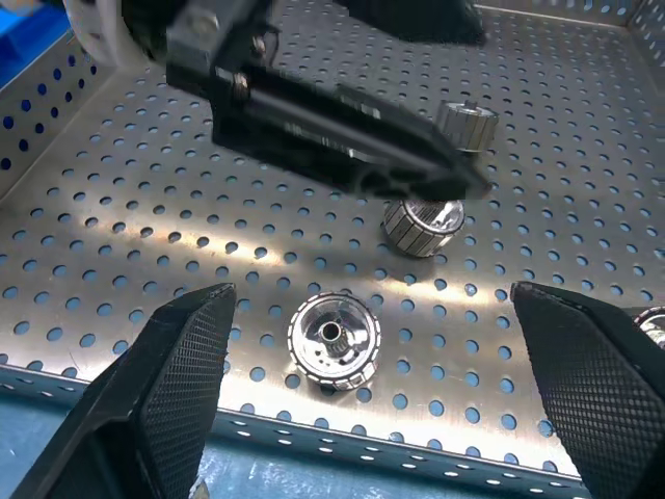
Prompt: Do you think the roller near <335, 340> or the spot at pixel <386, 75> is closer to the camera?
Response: roller near <335, 340>

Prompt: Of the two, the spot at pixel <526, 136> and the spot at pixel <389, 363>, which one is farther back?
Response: spot at pixel <526, 136>

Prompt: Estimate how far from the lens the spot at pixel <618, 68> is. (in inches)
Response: 14.0

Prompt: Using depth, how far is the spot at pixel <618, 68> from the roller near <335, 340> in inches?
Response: 14.8

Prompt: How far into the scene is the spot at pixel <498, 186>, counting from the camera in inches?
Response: 10.2

